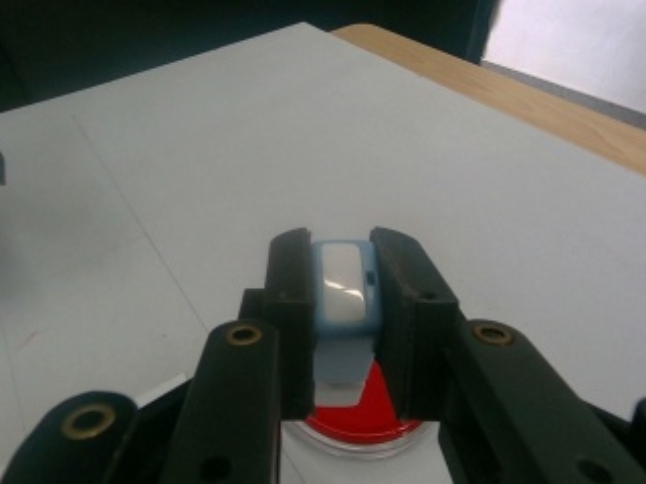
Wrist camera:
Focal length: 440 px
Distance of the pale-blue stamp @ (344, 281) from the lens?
approximately 0.090 m

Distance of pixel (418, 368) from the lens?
approximately 0.076 m

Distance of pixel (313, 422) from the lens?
approximately 0.179 m

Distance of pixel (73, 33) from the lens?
approximately 0.998 m

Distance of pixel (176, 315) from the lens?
approximately 0.236 m

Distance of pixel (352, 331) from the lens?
approximately 0.086 m

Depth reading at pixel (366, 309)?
approximately 0.087 m

